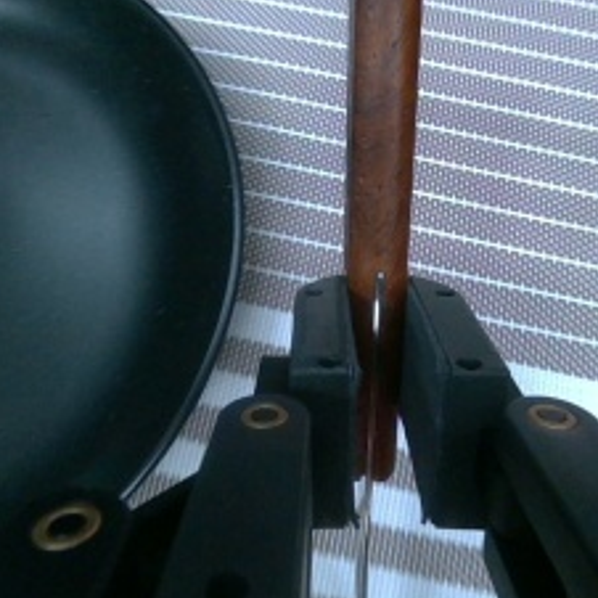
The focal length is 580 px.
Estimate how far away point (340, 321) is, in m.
0.089
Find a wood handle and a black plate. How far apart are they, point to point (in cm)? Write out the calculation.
Wood handle: pixel (384, 17), depth ≈ 8.1 cm
Black plate: pixel (1, 170), depth ≈ 18.8 cm
Offset across the image ≈ 11.3 cm
Depth offset = 18.8 - 8.1 = 10.7 cm
Distance = √(offset across the image² + depth offset²) = √(11.3² + 10.7²) = 15.6 cm
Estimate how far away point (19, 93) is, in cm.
19.3
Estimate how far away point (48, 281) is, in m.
0.179
